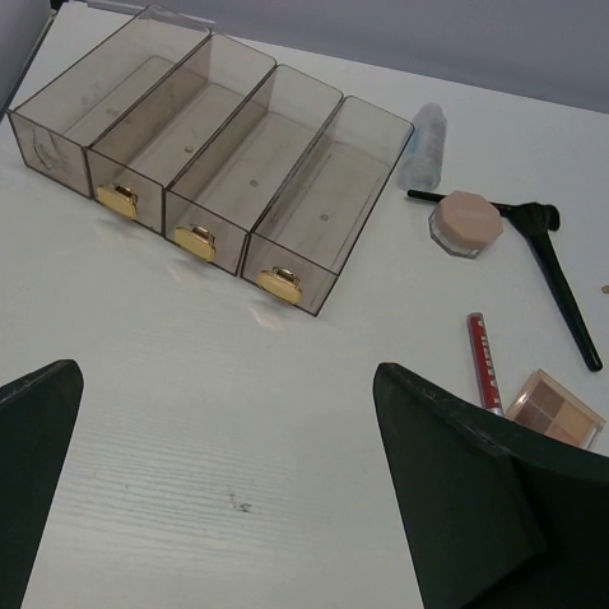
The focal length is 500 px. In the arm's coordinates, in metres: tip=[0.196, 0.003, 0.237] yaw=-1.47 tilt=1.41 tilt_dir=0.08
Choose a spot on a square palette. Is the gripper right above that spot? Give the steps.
Square palette: at (547, 408)
Where the gripper would land: (192, 503)
Error right in the image ≈ 0.296 m
Error up in the image ≈ 0.082 m
Image right, in the arm's axes = (cos(yaw), sin(yaw)) = (cos(-1.47), sin(-1.47)) = (0.101, -0.995)
Image up, in the arm's axes = (-sin(yaw), cos(yaw)) = (0.995, 0.101)
Move = error right * image right + error up * image up = 0.296 * (0.101, -0.995) + 0.082 * (0.995, 0.101) = (0.111, -0.286) m
Target = tip + move = (0.196, 0.003) + (0.111, -0.286) = (0.307, -0.283) m
Length of the move = sqrt(0.111^2 + (-0.286)^2) = 0.307 m
Lined up (within 0.02 m)? 0.307 >= 0.02, so no
